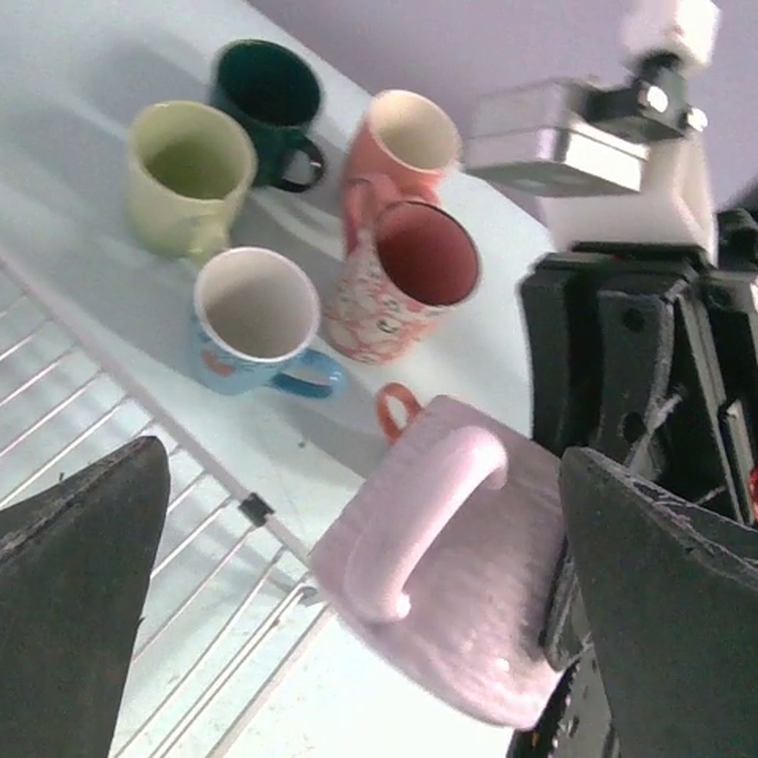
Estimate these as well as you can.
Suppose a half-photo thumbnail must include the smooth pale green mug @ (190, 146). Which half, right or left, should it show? left
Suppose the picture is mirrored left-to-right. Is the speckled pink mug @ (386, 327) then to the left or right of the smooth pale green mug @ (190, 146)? left
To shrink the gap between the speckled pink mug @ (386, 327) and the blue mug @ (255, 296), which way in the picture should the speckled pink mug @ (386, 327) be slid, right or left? left
